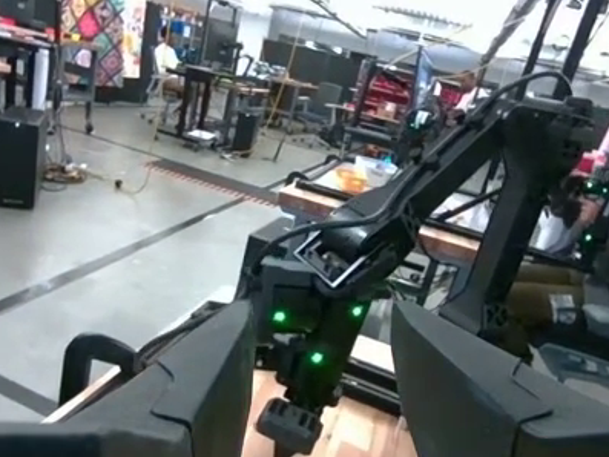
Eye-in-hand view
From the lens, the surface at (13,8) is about 138.5 in away.
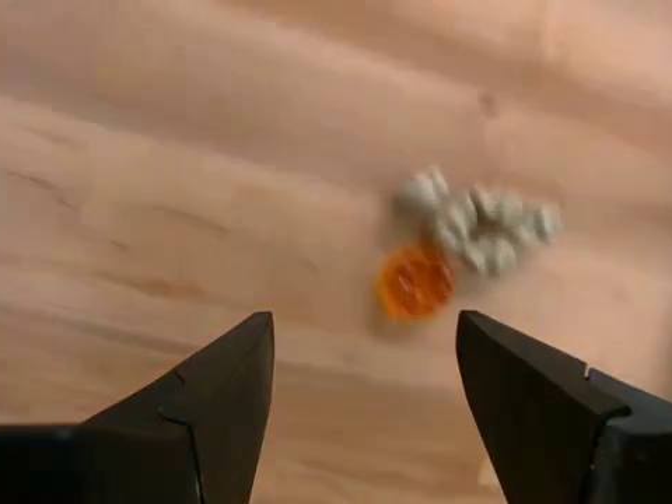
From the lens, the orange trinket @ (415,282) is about 5.8 in away.
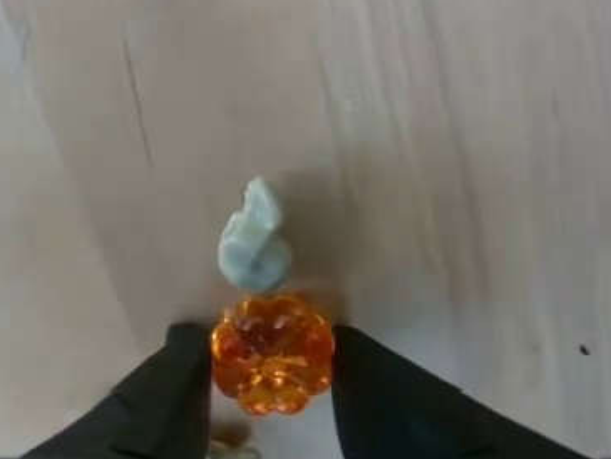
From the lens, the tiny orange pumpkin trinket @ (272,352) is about 3.4 in away.
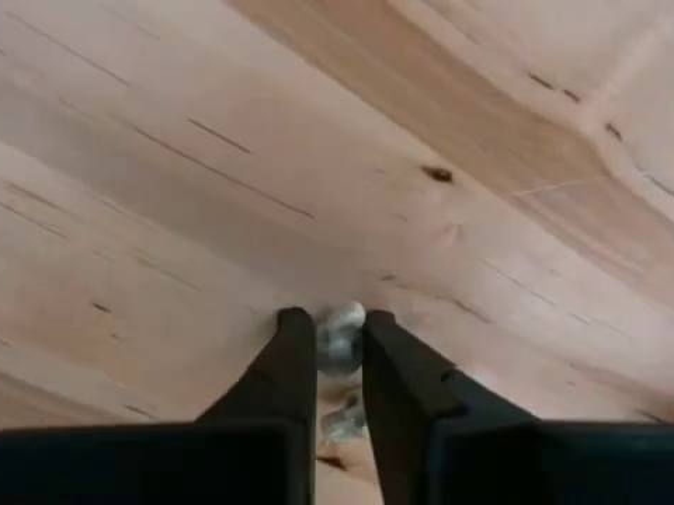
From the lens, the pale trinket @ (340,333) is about 4.0 in away.
